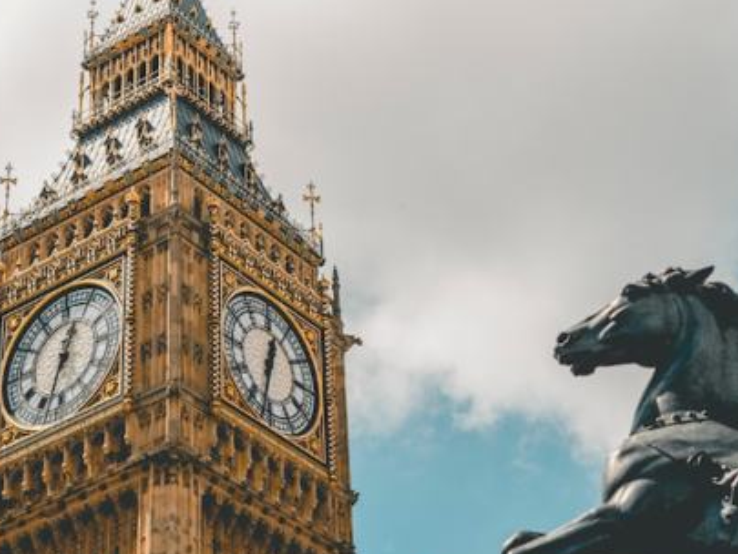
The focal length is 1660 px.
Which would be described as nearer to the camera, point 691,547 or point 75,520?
point 691,547

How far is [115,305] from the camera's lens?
59100 millimetres

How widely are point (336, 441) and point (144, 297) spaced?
9369 millimetres

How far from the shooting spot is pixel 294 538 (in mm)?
59325

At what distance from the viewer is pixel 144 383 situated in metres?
56.5

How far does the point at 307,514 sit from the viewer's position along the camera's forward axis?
59.9m

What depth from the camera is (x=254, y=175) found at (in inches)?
2672

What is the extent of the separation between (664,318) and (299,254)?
5594cm

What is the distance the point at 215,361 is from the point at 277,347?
422 centimetres

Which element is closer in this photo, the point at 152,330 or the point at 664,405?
the point at 664,405

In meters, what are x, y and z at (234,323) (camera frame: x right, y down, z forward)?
(-4.81, 1.66, 59.89)

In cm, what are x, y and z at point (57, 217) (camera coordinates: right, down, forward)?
(-1179, -224, 6394)

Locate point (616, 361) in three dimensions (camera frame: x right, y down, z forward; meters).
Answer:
(1.59, 0.54, 10.62)

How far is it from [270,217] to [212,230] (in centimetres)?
533

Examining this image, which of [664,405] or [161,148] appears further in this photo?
[161,148]

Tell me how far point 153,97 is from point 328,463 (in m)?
17.1

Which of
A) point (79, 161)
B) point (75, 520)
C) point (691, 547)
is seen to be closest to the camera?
point (691, 547)

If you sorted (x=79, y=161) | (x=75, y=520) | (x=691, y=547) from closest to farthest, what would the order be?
(x=691, y=547) → (x=75, y=520) → (x=79, y=161)

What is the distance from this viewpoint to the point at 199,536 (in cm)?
5452

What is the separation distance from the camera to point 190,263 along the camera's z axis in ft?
194

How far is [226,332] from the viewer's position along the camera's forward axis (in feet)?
194

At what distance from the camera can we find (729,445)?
9664 millimetres

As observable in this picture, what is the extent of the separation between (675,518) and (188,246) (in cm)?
5080
